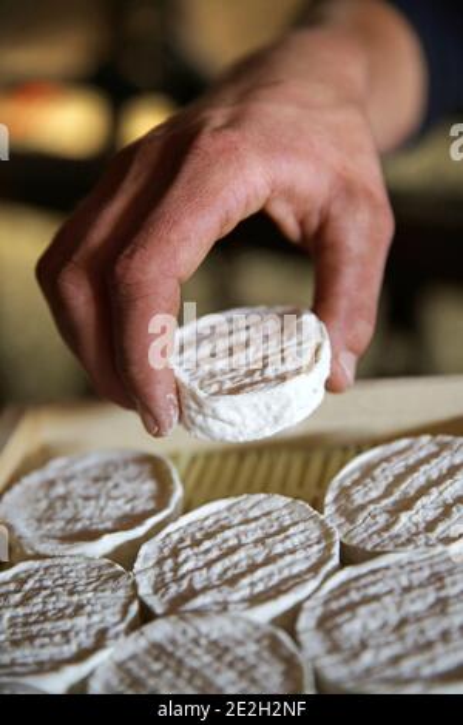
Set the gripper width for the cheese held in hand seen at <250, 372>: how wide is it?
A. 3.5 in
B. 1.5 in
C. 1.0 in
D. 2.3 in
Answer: D
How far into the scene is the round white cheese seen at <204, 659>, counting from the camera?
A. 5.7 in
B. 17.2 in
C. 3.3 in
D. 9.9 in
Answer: B
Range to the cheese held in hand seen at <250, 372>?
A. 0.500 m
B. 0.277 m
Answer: A
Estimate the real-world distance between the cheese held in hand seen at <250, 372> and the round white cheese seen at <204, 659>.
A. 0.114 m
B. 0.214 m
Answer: A
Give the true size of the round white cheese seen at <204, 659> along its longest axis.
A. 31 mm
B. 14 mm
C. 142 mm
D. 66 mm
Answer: D
